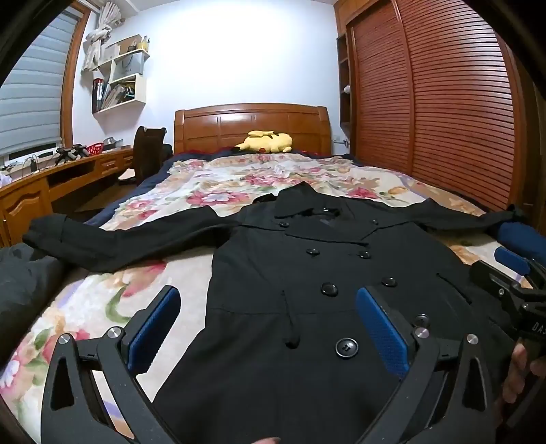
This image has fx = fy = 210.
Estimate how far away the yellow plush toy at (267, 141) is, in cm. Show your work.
True size ≈ 39.0 cm
Edges: (244, 141), (292, 142)
Size in the image = √((292 - 244)² + (142 - 141)²) = 48 px
Depth = focal length · true size / size in the image = 210 · 39.0 / 48 = 170.6 cm
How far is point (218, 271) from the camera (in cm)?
30.9
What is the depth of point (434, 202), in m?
0.48
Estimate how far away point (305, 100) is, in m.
1.75
